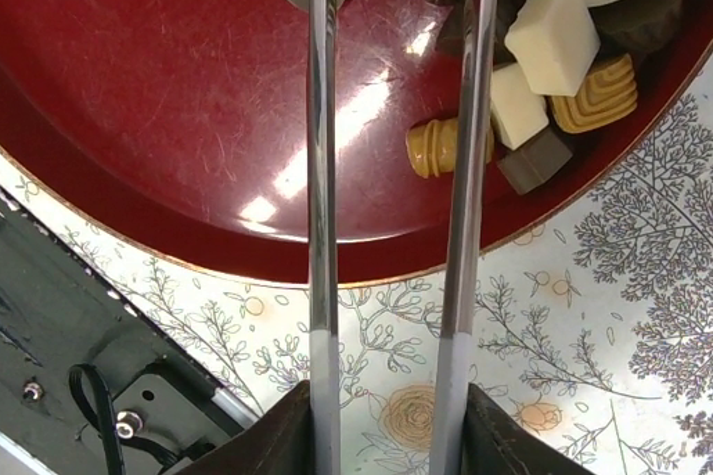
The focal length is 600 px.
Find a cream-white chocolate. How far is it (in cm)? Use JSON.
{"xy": [518, 104], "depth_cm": 19.9}
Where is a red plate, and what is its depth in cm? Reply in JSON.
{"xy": [128, 82], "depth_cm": 23.2}
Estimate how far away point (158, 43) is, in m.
0.225
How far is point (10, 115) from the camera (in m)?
0.230
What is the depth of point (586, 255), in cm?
24.9
